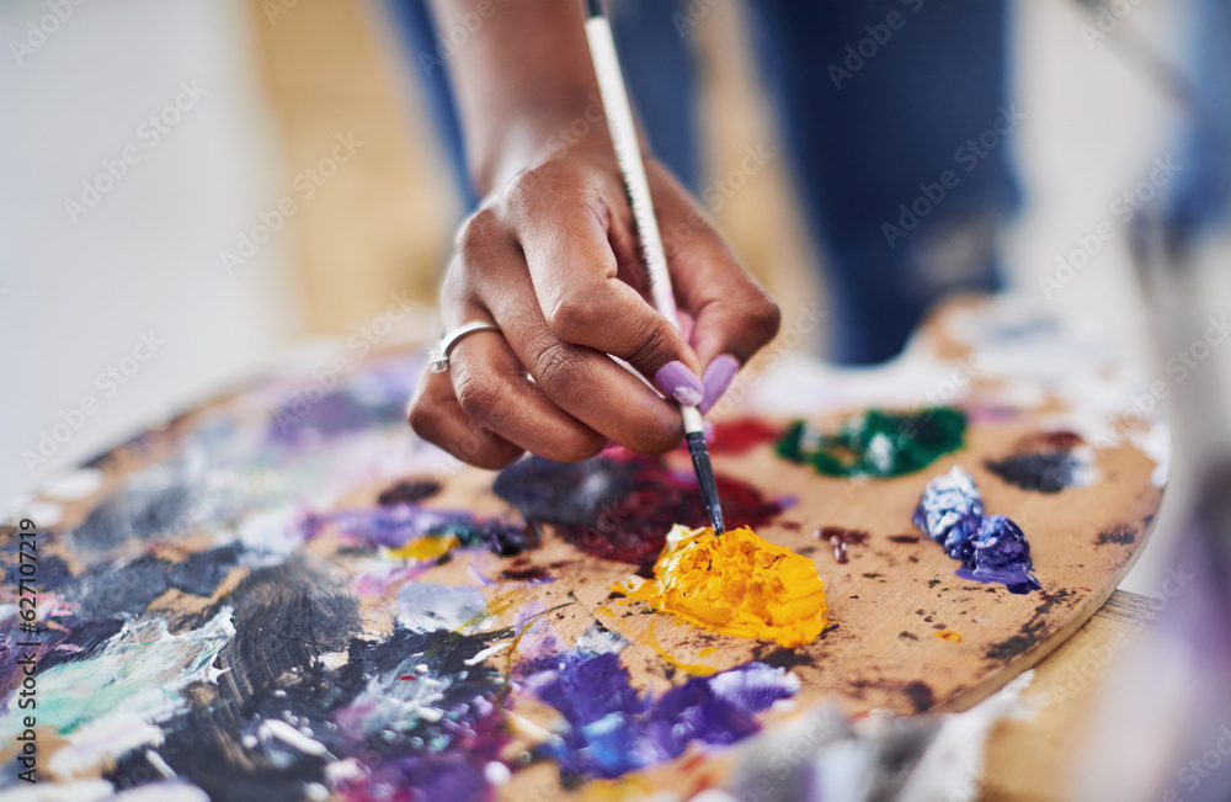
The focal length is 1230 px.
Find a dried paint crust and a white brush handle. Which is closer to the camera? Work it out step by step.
Dried paint crust: pixel (735, 587), depth ≈ 27.4 cm
White brush handle: pixel (634, 178), depth ≈ 32.1 cm
Comparison: 27.4 < 32.1
Answer: dried paint crust
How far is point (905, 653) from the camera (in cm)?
25.9
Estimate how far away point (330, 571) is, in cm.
31.5
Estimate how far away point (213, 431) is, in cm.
40.5
